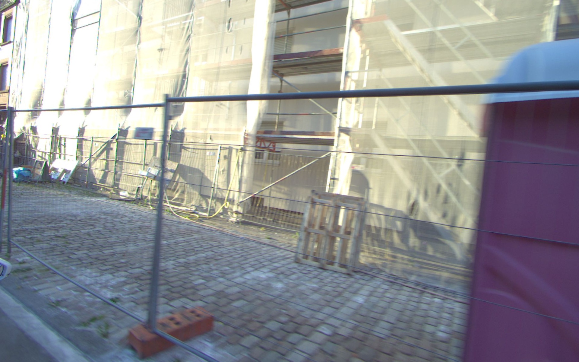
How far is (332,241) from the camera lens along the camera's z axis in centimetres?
531

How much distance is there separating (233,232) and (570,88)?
6.66 m

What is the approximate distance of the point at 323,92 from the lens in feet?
4.70

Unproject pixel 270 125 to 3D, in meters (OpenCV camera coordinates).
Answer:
(-0.72, -2.12, 10.22)

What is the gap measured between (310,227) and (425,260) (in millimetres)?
2753

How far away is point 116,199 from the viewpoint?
390 inches

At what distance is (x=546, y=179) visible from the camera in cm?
137

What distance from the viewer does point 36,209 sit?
740 centimetres

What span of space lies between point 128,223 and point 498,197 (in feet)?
23.5

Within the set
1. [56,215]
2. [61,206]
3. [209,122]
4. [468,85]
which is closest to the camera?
[468,85]

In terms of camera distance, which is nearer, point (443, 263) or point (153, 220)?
point (443, 263)

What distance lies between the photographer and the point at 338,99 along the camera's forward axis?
1.64 m

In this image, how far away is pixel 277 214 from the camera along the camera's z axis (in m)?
9.34

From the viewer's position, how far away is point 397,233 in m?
7.79

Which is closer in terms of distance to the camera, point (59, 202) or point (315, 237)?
point (315, 237)

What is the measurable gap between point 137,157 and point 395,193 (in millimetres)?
11466

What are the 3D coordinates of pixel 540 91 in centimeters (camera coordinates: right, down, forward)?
(112, -42, 134)

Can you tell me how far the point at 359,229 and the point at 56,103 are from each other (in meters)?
20.7

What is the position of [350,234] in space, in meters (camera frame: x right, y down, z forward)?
(1.07, 0.79, 5.33)

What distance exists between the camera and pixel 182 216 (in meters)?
8.23

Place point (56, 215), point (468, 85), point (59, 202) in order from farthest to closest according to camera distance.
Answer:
point (59, 202) → point (56, 215) → point (468, 85)

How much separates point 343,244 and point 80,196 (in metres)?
9.61

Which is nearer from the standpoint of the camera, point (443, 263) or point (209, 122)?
point (443, 263)
